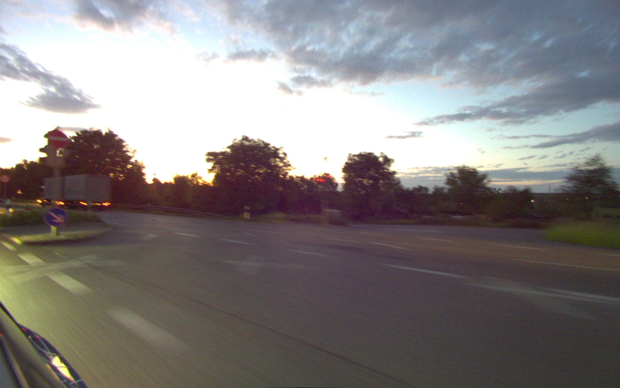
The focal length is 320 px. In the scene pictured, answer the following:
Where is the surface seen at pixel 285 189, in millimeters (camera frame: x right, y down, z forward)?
(-3089, -559, 51882)

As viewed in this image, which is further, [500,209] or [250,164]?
[500,209]

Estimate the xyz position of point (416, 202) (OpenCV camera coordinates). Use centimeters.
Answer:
(2413, 193, 6983)

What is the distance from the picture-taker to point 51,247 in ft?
28.8

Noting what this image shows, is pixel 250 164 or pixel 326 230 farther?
pixel 250 164

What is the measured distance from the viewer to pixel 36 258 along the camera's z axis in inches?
288

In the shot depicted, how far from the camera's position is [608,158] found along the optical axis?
2066 inches

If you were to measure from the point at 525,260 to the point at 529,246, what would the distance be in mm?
4186

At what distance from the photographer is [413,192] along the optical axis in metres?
66.9

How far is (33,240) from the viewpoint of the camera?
9.68 metres

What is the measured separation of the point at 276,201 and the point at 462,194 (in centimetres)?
4065

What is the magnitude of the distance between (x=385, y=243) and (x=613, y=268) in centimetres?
589

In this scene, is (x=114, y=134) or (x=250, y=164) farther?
(x=114, y=134)

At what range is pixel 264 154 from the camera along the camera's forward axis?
2801 cm

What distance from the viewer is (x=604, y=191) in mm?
50496

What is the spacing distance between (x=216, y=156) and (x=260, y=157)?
4784mm

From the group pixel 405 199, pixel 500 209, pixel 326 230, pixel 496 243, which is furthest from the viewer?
pixel 405 199

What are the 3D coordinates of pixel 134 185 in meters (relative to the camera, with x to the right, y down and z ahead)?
(-28.28, -1.26, 53.31)

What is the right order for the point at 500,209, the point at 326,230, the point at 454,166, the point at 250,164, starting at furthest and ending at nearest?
the point at 454,166, the point at 500,209, the point at 250,164, the point at 326,230

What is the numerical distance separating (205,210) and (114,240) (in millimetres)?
22069

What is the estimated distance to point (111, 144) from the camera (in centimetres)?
5104

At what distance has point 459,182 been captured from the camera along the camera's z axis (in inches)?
2413

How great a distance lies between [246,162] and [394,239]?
631 inches
